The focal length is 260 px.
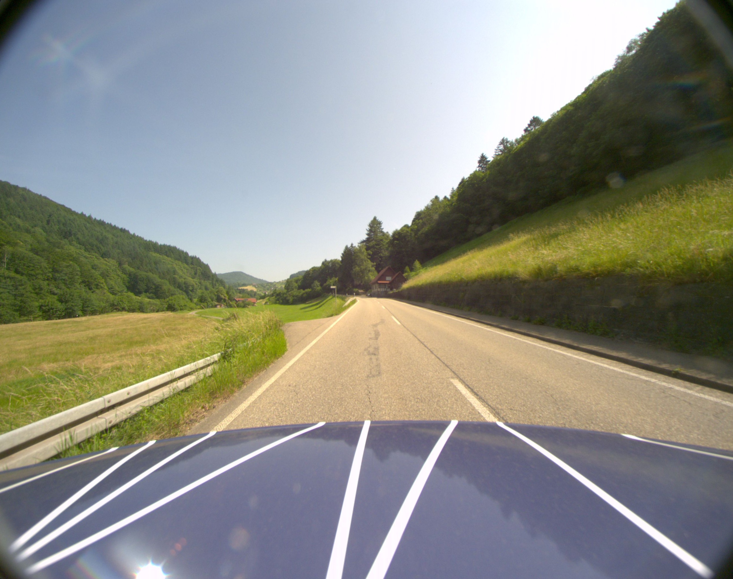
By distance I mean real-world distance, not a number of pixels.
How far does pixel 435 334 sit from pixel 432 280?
1964cm

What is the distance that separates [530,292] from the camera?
1112cm

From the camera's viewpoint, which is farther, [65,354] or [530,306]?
[65,354]

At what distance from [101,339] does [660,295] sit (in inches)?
2742

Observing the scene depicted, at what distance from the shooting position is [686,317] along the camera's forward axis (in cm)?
559

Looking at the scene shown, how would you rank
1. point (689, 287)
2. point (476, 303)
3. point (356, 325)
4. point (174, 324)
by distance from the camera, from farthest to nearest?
point (174, 324) → point (476, 303) → point (356, 325) → point (689, 287)

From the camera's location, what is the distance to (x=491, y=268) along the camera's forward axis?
15359 mm

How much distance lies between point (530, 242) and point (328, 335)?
20.4 meters

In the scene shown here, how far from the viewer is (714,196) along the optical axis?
8.74 meters

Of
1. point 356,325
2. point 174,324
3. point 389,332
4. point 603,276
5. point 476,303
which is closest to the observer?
point 603,276

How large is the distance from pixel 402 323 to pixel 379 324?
130 centimetres

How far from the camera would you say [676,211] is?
10.7 m

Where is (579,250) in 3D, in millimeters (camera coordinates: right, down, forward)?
(8248, -1649, 10056)

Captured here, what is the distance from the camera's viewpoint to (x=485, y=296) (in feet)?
50.3

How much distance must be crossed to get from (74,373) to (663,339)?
44.2m

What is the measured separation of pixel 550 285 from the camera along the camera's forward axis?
10.00 m

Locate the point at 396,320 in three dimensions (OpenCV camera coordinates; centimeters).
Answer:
(161, 159, 1441)

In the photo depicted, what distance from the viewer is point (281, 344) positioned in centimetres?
745

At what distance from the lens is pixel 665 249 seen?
6471 mm

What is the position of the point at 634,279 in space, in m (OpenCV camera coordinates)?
(7.01, -0.34, 6.76)

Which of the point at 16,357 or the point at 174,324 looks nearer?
the point at 16,357

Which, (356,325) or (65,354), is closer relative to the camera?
(356,325)

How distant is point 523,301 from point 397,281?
53054mm
